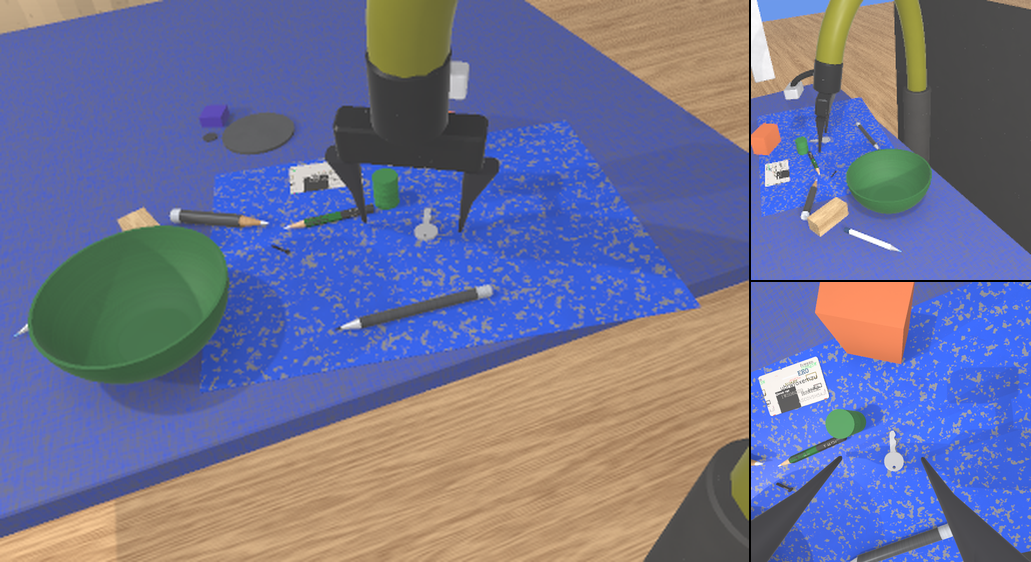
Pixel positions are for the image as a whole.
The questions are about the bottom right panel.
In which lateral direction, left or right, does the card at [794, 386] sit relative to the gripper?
left
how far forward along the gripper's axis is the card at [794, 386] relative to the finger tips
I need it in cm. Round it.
3
